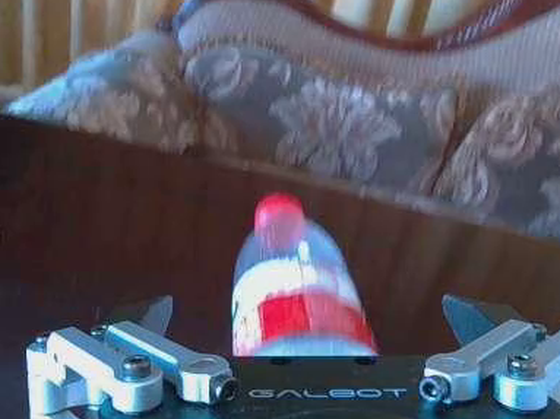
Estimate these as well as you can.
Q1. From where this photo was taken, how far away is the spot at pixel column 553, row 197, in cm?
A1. I'd say 133.1 cm.

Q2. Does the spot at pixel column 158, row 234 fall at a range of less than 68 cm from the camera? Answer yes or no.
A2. yes

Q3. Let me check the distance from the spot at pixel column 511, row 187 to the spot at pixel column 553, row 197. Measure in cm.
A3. Around 9.6 cm.

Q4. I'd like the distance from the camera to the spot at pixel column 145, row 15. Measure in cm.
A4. Close to 219.2 cm.

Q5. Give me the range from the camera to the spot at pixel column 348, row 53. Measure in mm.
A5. About 1521 mm from the camera.

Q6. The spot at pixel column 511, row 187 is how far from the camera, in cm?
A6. The depth is 134.8 cm.

